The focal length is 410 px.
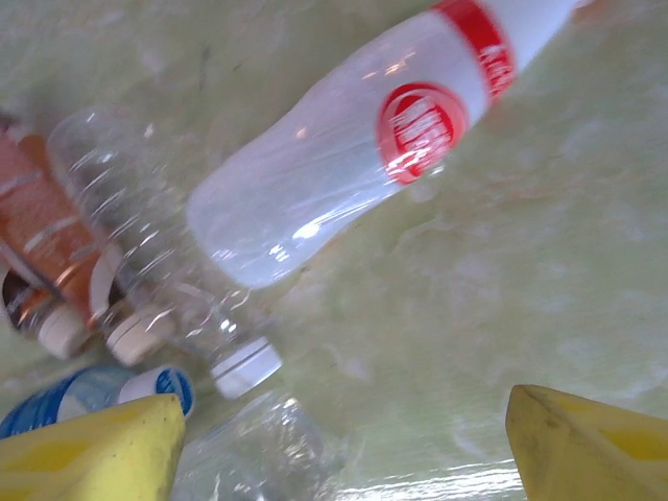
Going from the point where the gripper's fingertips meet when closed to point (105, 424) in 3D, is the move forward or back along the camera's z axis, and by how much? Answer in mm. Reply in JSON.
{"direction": "back", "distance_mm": 18}

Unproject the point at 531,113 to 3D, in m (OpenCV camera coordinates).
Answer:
(0.088, -0.063, 0.183)

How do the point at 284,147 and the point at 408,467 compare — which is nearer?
the point at 284,147

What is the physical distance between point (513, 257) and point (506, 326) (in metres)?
0.032

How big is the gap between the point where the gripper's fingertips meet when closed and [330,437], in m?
0.131

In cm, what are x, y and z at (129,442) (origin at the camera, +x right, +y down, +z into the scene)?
(-3.7, 3.4, 7.2)

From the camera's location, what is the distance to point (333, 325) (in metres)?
0.210

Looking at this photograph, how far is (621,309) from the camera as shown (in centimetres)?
17.1

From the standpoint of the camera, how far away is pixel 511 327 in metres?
0.184

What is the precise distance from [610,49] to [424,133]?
9.7cm

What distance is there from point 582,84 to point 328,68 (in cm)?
12.1

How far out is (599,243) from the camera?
6.85 inches

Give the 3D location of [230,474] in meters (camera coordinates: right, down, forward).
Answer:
(-0.060, 0.125, 0.225)

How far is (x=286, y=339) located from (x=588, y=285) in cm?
14.6

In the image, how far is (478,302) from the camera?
189 mm

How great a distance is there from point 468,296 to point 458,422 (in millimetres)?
59

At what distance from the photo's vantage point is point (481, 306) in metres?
0.188

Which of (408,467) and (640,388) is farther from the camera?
(408,467)

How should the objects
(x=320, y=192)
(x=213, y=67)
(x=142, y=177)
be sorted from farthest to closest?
(x=213, y=67), (x=142, y=177), (x=320, y=192)

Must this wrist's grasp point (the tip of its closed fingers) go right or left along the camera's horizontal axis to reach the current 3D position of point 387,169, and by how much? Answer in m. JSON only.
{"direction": "right", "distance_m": 0.018}

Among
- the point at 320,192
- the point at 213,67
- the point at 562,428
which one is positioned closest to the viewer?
the point at 562,428

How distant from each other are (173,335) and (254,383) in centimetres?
4.5

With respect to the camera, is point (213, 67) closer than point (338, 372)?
No

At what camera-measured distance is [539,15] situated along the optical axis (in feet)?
0.502

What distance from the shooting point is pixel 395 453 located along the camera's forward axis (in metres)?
0.198

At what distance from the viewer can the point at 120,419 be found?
0.078 m

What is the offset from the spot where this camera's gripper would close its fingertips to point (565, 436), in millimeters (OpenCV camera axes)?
(38, -4, -23)
